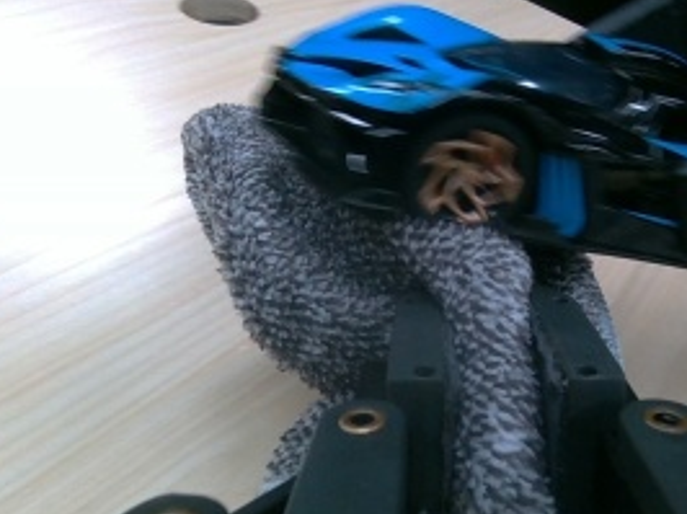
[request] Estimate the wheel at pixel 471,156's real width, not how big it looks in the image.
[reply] roughly 0.022 m
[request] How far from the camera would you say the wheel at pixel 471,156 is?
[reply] roughly 0.097 m
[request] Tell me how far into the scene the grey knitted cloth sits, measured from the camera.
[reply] roughly 0.099 m
